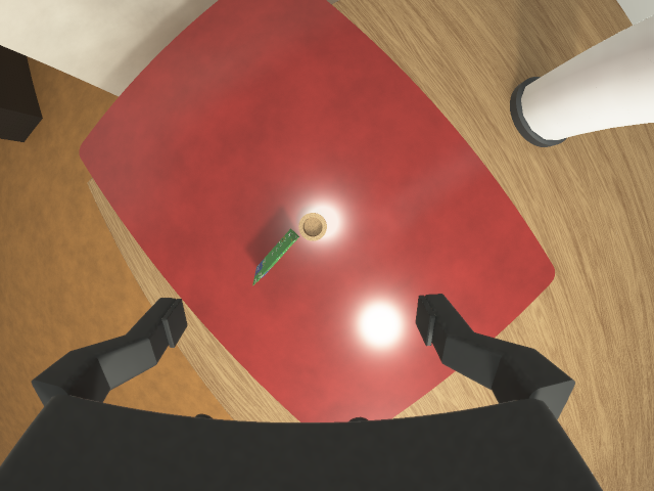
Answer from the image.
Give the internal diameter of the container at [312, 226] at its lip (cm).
2.1 centimeters

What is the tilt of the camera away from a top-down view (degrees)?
7°

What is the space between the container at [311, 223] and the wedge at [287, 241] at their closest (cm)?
0.4 centimeters

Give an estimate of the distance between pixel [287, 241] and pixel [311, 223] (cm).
4.7 centimeters

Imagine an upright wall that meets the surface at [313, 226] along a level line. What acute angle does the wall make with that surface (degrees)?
90°

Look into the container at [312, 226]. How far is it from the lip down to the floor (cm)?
1.0 centimeters

